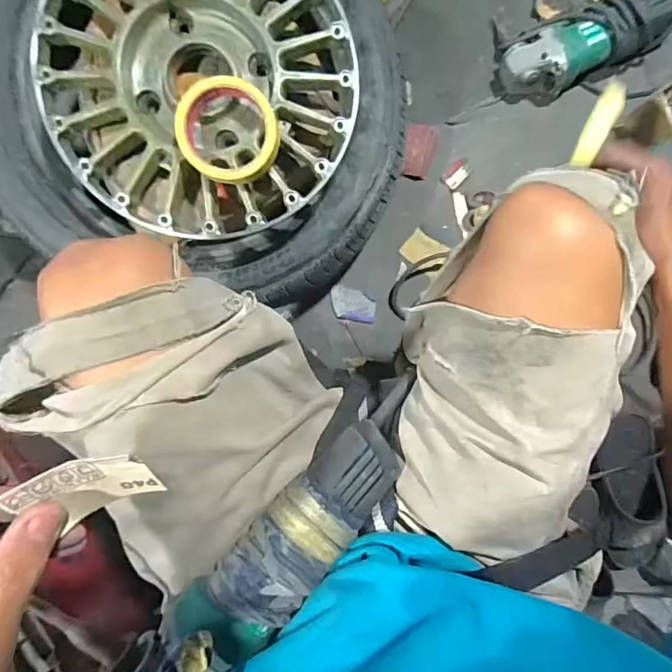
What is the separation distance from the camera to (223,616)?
0.315 m

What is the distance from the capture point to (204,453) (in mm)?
325

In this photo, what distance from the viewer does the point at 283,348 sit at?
16.39 inches

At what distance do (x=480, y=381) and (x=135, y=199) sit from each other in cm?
39.8

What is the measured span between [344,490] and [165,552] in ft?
0.466

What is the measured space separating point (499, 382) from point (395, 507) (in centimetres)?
14.8

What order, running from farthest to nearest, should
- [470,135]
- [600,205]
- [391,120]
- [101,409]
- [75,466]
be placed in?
[470,135]
[391,120]
[101,409]
[600,205]
[75,466]

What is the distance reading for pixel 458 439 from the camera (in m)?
0.327

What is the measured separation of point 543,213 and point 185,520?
32.9cm

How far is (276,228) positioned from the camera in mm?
552

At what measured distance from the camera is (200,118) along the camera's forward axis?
1.569ft

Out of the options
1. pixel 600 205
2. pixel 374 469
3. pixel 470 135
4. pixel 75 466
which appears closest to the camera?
pixel 75 466

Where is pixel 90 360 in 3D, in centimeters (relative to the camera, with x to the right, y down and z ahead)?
(-15.3, 1.6, 29.8)

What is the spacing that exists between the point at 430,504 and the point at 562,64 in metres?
0.628

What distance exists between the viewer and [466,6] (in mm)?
667

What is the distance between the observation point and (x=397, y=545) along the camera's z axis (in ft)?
1.142

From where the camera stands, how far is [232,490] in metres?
0.341

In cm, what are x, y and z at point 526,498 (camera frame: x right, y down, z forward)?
(13.8, 11.8, 30.4)

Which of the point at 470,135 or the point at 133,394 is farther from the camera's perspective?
the point at 470,135

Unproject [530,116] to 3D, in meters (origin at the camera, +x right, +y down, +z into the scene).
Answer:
(0.307, -0.343, 0.677)

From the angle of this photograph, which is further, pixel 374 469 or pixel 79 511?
pixel 374 469

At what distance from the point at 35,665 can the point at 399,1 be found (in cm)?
100.7

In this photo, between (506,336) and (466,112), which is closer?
(506,336)
